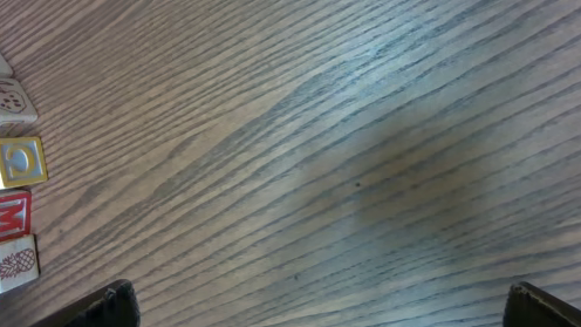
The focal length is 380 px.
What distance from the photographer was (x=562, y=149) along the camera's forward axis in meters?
0.174

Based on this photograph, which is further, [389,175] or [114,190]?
[114,190]

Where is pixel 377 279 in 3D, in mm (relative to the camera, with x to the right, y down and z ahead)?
(49, 64, 208)

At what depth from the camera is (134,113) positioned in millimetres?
240

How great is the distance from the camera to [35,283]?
0.913 feet

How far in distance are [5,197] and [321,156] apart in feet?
0.668

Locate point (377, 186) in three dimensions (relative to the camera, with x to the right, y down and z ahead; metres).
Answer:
(0.047, 0.013, 0.202)

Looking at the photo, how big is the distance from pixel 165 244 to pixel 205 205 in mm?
39

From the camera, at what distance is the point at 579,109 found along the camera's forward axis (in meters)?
0.170

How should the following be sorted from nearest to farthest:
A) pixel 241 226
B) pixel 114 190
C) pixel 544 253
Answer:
pixel 544 253, pixel 241 226, pixel 114 190

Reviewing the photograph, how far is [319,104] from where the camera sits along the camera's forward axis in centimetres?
20.6

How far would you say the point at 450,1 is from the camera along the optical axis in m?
0.181

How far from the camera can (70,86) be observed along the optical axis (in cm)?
25.1

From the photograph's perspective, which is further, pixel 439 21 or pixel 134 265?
pixel 134 265

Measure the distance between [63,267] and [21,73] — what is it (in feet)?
0.434

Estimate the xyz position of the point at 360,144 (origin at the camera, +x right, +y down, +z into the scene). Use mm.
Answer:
(38, -10, 202)

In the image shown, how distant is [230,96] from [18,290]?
21.4cm

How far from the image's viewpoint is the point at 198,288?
0.791 feet

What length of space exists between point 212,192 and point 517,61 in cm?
17.8

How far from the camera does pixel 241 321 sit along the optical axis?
235 mm

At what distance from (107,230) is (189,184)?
6.9 cm

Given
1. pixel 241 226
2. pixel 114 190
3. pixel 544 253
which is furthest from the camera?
pixel 114 190

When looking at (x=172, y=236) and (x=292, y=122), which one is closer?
(x=292, y=122)
